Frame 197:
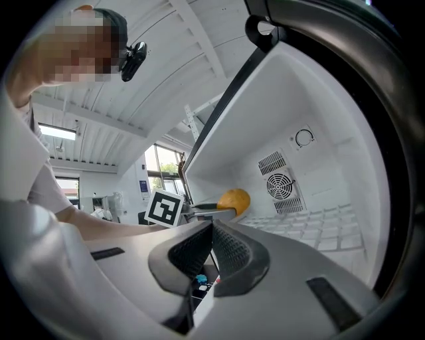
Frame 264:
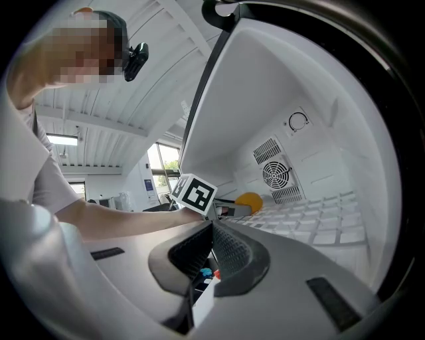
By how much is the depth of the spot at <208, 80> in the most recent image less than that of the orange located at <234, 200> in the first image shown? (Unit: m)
0.13 metres
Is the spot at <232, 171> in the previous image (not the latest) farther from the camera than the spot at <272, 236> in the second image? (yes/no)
Yes
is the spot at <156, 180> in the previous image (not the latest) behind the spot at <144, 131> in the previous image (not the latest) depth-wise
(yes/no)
Yes
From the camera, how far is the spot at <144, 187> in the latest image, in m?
Around 3.17 metres
